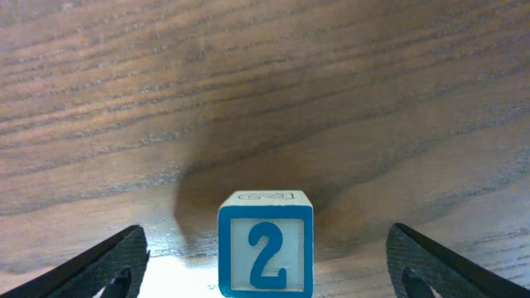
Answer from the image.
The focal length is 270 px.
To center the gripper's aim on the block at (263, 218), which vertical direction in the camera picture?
Up.
